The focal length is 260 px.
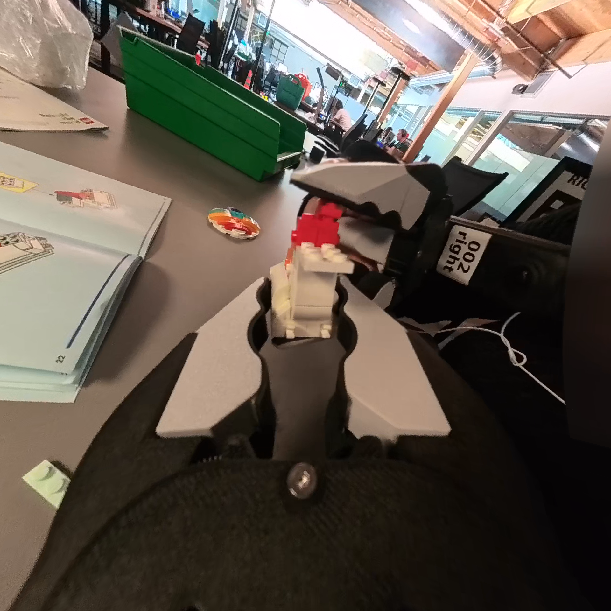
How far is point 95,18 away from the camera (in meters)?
3.469

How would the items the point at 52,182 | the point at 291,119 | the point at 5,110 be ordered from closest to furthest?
the point at 52,182 → the point at 5,110 → the point at 291,119

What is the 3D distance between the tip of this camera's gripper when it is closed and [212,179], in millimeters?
339

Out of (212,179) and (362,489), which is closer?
(362,489)

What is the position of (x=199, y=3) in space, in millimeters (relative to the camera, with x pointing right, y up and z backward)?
(-1919, 5452, -4635)

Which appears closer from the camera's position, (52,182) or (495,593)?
(495,593)

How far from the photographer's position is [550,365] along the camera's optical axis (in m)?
0.207

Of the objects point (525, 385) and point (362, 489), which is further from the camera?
point (525, 385)

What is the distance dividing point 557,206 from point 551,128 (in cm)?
556.3

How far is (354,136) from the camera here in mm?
3765

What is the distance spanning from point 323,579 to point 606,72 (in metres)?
6.097

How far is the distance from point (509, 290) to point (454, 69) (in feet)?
22.474

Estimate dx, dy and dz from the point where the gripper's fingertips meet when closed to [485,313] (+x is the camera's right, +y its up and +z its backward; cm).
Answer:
(20.7, -2.4, -14.2)

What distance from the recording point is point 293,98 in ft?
10.957

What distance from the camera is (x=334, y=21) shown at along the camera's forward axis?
4.785m

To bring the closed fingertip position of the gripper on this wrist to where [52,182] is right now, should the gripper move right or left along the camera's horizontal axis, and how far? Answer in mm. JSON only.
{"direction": "left", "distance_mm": 228}

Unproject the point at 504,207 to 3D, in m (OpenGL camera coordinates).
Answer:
(3.552, 1.755, -4.567)

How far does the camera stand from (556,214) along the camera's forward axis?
0.823 feet

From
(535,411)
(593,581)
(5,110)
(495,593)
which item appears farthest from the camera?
(5,110)

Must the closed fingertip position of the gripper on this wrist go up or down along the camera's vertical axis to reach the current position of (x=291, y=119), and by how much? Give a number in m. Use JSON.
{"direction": "up", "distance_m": 0.398}

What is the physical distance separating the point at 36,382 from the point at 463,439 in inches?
7.13

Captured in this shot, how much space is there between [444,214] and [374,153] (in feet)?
0.241

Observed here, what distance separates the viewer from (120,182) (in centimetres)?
28.3

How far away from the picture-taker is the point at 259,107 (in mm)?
570

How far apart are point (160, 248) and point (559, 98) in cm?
619.1

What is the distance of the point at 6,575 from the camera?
0.088m

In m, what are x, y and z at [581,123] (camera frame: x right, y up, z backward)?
(3.953, 2.596, -3.666)
